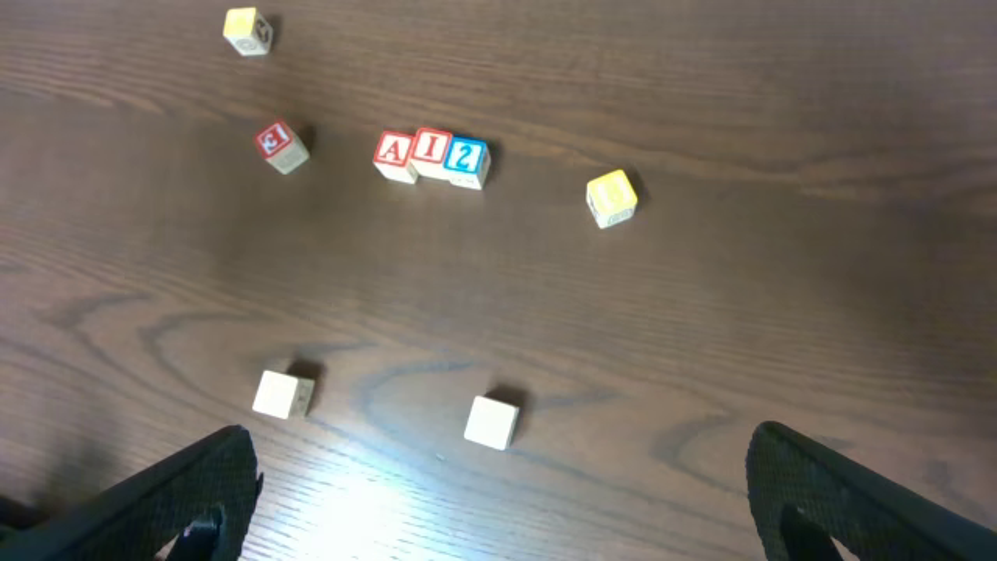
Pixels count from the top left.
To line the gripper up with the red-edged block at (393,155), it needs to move 8.6 centimeters left.
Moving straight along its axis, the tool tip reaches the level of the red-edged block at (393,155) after 35.2 centimeters.
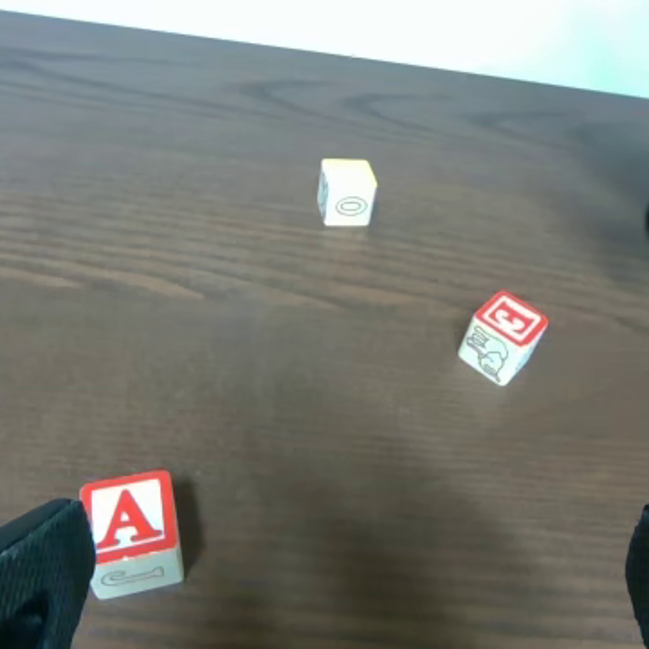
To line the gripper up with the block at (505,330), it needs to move 7.3 centimeters right.
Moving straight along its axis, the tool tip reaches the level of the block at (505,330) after 18.5 centimeters.
